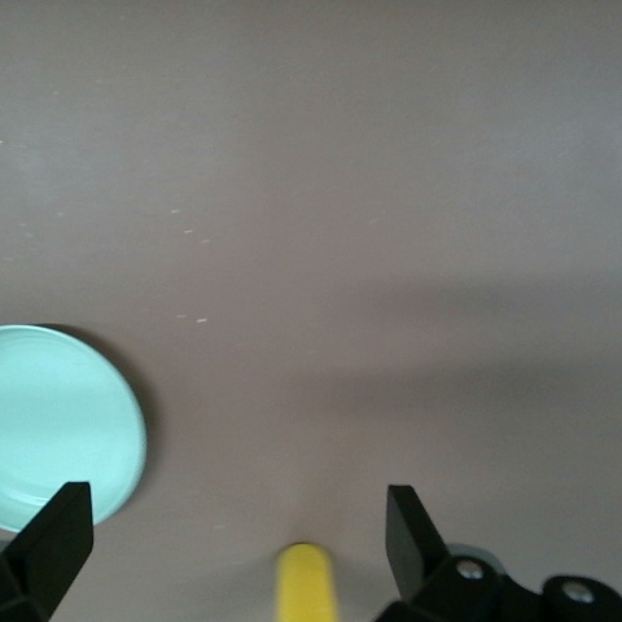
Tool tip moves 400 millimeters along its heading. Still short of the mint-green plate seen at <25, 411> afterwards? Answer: No.
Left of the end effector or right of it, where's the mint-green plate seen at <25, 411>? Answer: Left.
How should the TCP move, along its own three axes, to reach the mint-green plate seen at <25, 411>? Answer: Left: 219 millimeters, down: 64 millimeters, forward: 291 millimeters.
